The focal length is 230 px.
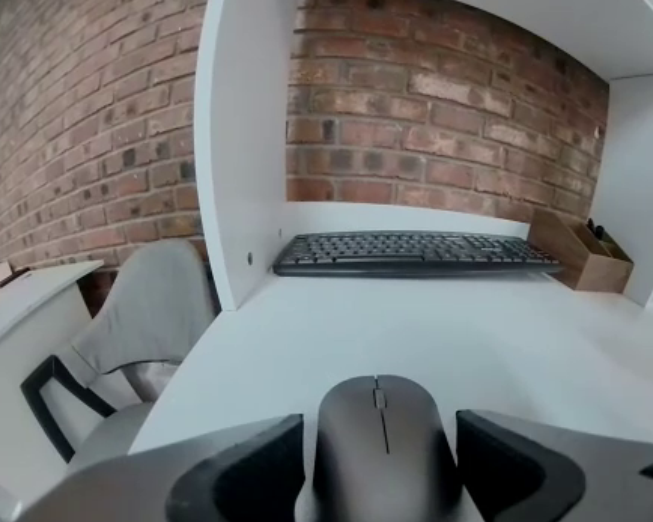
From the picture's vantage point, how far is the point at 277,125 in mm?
340

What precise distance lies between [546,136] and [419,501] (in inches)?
27.97

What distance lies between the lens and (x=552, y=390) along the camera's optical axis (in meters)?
0.097

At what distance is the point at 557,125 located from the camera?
35.5 centimetres

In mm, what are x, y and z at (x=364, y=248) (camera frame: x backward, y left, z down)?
(-328, -54, -18)

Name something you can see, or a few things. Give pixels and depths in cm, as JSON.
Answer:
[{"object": "mouse", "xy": [384, 486], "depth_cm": 5.1}]

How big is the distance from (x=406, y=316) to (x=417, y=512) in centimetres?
17.5

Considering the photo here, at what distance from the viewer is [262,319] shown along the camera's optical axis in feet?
0.706

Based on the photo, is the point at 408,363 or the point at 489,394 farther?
the point at 408,363

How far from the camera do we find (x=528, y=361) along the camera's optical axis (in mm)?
129

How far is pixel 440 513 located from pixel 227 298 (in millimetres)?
231

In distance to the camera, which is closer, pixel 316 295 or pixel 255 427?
pixel 255 427

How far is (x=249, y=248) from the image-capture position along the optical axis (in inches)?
10.44

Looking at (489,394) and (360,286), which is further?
(360,286)

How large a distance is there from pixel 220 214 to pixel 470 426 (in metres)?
0.230

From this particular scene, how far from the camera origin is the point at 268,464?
0.057 meters

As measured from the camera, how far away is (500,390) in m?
0.110

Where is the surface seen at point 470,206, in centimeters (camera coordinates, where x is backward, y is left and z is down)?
(-45.6, -31.8, -13.7)
